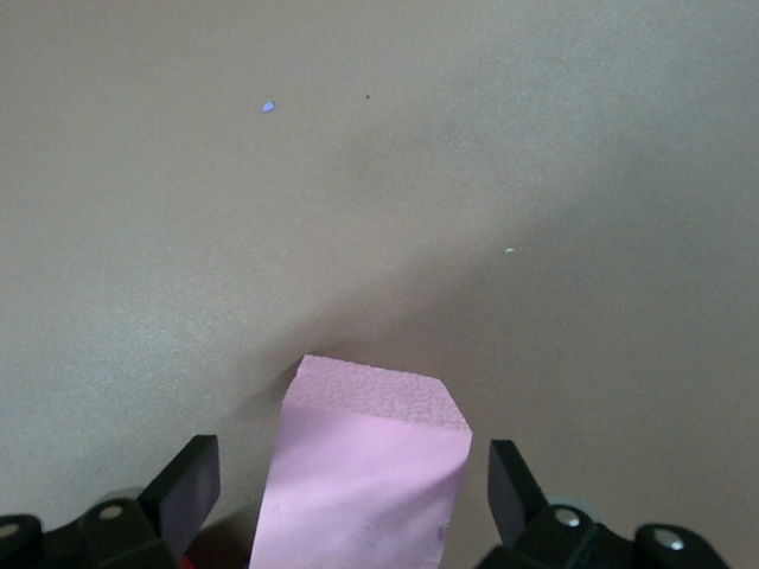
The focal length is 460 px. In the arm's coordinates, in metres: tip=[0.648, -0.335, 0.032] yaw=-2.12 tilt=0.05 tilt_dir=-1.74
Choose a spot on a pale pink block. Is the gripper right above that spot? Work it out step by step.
Pale pink block: at (362, 468)
Spot straight below the gripper: (354, 463)
Error right in the image ≈ 0.003 m
Error up in the image ≈ 0.010 m
Image right, in the arm's axes = (cos(yaw), sin(yaw)) = (cos(-2.12), sin(-2.12)) = (-0.522, -0.853)
Image up, in the arm's axes = (-sin(yaw), cos(yaw)) = (0.853, -0.522)
Move = error right × image right + error up × image up = 0.003 × (-0.522, -0.853) + 0.010 × (0.853, -0.522) = (0.007, -0.008) m
Goal = tip + move = (0.648, -0.335) + (0.007, -0.008) = (0.655, -0.343) m
Length of the move = √(0.007² + (-0.008)²) = 0.011 m
Lined up (within 0.02 m)? 0.011 < 0.02, so yes
